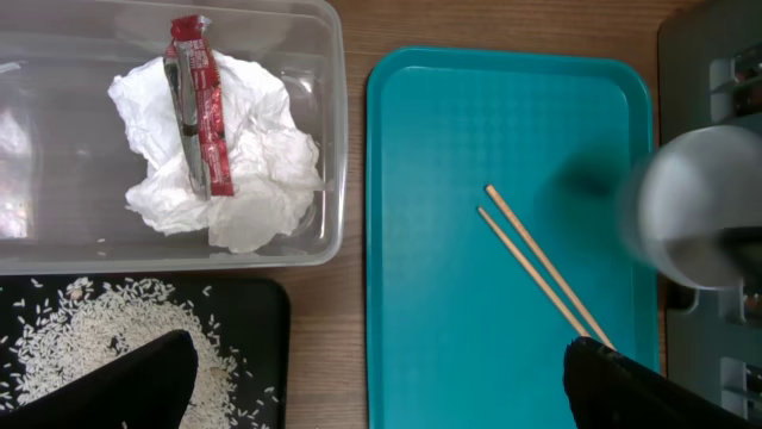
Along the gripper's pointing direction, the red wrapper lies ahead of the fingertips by 7.9 inches.
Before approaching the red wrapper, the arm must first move 4.9 inches left and 2.5 inches up.
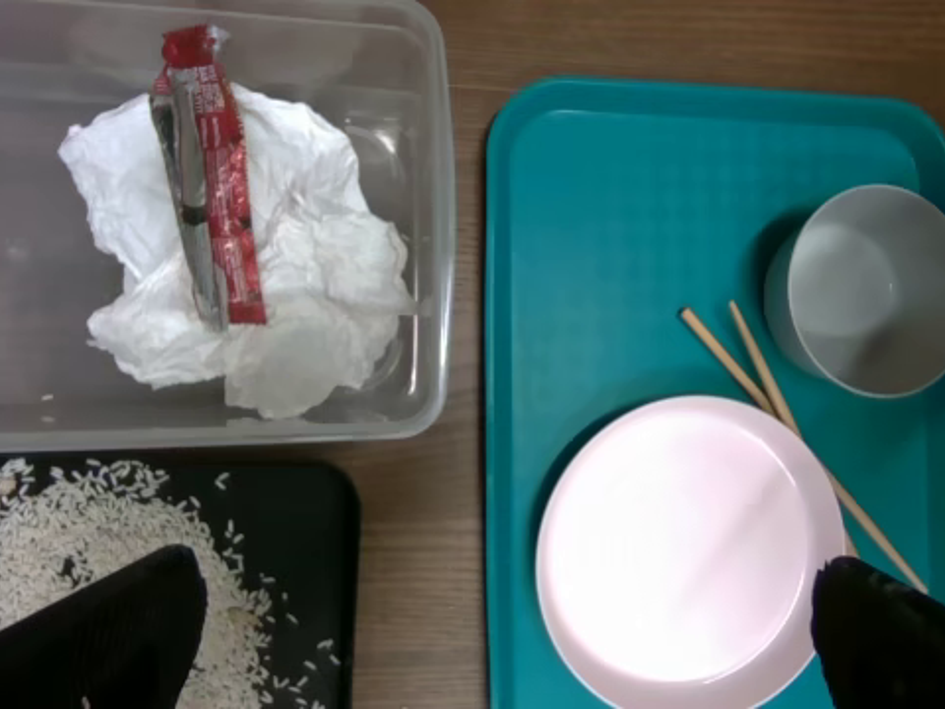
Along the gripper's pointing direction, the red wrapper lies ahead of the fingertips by 8.0 inches.
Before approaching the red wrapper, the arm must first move 4.9 inches left and 2.5 inches up.
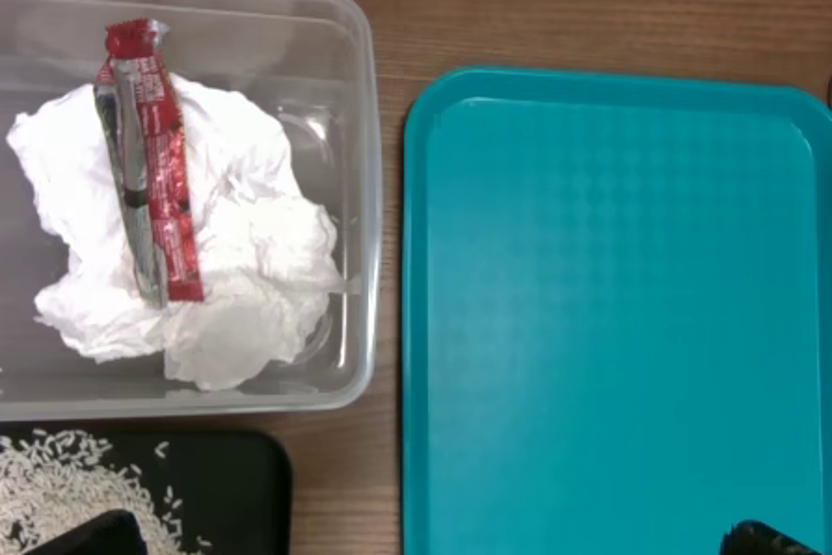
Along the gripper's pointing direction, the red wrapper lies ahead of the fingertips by 7.9 inches.
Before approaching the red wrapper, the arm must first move 4.9 inches left and 2.4 inches up.
